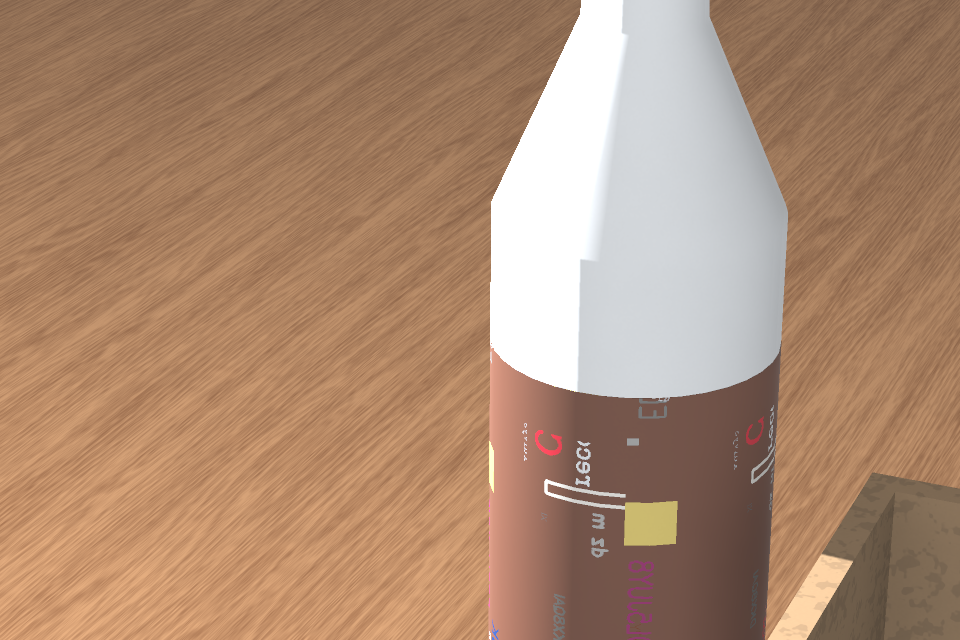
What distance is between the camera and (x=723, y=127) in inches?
24.69

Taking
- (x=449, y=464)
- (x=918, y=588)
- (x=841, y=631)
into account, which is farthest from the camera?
(x=449, y=464)

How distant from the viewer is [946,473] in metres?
2.739

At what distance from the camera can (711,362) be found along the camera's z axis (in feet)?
2.083

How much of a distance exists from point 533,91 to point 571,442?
3.279 metres

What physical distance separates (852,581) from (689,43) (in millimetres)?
137

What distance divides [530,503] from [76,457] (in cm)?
215.8

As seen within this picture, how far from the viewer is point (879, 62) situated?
13.242 feet

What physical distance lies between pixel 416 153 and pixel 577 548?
3.009 metres

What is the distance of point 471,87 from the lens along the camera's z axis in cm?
391.7

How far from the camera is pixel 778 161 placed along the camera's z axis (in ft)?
11.881

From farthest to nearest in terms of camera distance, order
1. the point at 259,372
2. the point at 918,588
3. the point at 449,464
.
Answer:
1. the point at 259,372
2. the point at 449,464
3. the point at 918,588

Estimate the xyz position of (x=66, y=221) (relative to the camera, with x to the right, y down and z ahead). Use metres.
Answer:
(-0.550, -0.131, 3.402)

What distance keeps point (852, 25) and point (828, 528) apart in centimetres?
175.7

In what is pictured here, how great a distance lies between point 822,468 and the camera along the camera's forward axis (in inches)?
108.21

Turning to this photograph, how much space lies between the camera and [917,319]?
311.4 centimetres

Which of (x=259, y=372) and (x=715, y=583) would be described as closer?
(x=715, y=583)

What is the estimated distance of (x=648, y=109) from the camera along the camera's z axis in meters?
0.620

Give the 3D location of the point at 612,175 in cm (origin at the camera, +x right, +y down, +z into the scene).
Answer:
(3.2, -3.5, 62.1)

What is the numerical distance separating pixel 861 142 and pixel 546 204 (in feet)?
10.238

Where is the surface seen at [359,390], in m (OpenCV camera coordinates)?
(-0.138, 0.081, 2.924)

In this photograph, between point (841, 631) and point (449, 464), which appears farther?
point (449, 464)
